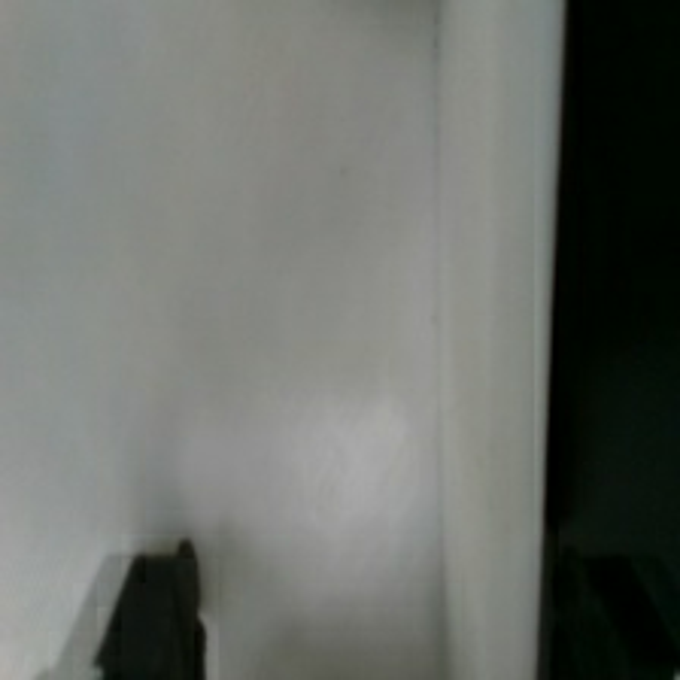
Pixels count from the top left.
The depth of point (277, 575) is 8.7 centimetres.
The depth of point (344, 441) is 8.3 centimetres.
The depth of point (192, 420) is 8.1 centimetres.
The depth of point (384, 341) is 7.9 centimetres.
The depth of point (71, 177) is 7.3 centimetres.
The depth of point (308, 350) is 7.9 centimetres.
